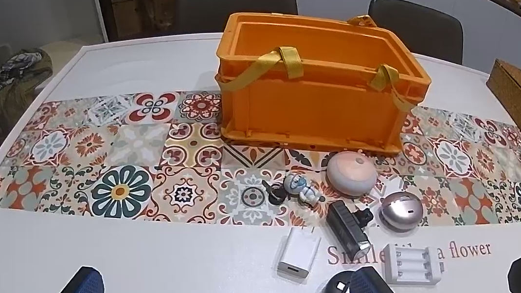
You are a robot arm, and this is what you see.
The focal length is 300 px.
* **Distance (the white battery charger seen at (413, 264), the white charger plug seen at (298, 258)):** 153 mm.
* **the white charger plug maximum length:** 61 mm.
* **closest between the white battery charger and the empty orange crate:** The white battery charger.
